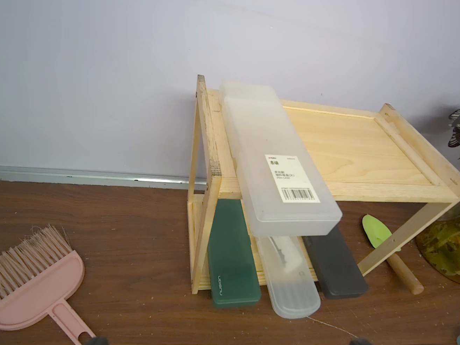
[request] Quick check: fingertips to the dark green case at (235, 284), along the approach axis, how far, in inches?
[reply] 7.6 inches.
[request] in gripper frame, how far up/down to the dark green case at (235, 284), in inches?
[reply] 6.3 inches down.
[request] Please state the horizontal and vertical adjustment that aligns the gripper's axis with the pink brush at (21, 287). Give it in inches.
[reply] 11.2 inches to the left, then 5.8 inches down.
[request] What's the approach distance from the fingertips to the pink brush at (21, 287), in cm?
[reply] 17.7 centimeters.
